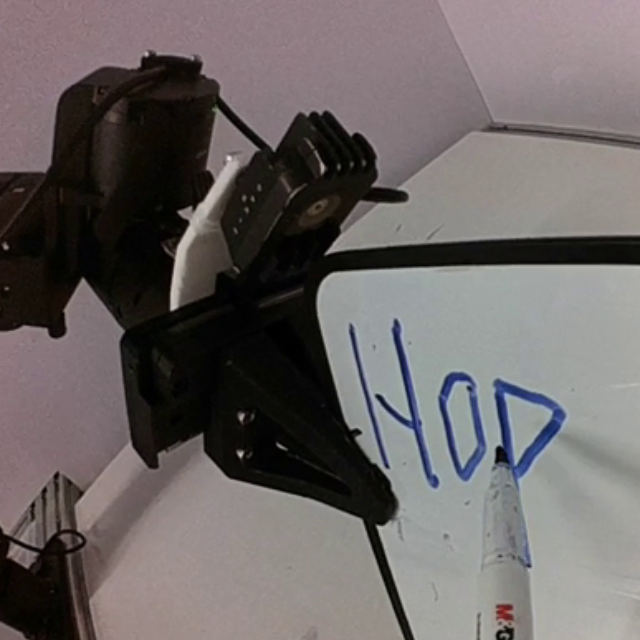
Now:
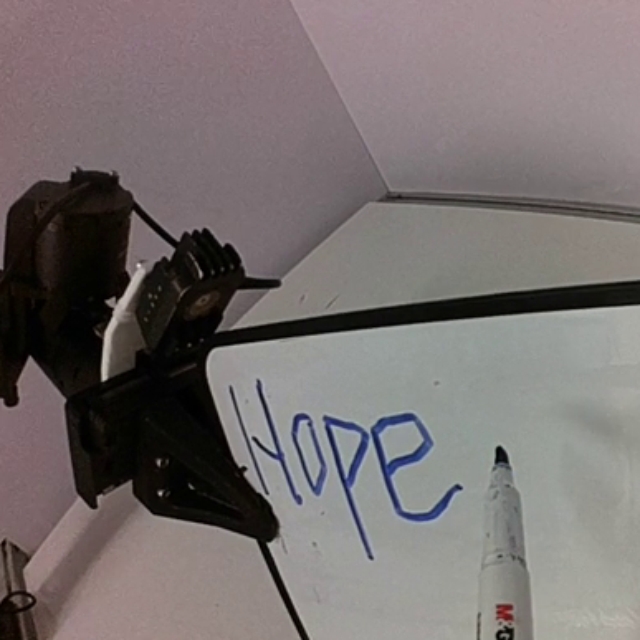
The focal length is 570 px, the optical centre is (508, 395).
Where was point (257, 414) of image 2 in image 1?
[387, 365]
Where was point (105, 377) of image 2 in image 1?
[174, 306]
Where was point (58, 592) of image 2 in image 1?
[111, 533]
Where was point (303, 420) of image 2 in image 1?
[460, 382]
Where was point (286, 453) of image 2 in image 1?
[426, 422]
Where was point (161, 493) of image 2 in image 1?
[241, 454]
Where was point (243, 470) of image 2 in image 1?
[356, 433]
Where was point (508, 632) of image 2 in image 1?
on the gripper
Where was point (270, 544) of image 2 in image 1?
[381, 527]
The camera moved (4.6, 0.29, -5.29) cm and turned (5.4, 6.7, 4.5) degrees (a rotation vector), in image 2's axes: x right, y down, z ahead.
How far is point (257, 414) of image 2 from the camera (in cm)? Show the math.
Same point in image 1: (387, 365)
Lens distortion: too large to triangulate
Estimated depth ≈ 21.5 cm
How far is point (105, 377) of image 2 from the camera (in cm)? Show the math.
Same point in image 1: (174, 306)
Lens distortion: too large to triangulate
Estimated depth ≈ 22.5 cm
